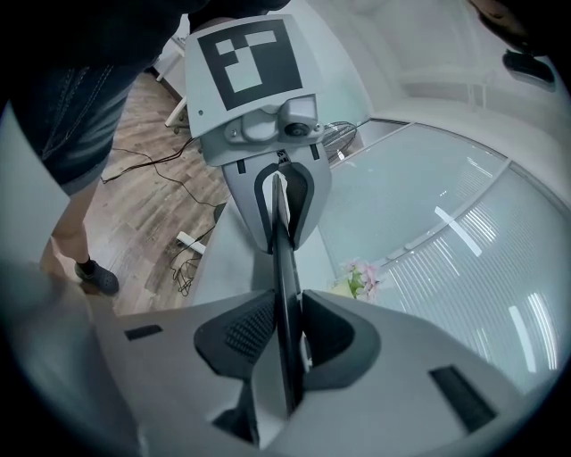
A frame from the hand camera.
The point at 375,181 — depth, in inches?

Roughly 33.7 in

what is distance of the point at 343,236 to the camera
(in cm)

Roughly 77.8 cm

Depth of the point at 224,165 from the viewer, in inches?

Roughly 4.2 in

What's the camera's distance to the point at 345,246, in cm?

Roughly 72.7 cm

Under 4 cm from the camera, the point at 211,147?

Nope

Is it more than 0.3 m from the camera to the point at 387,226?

Yep

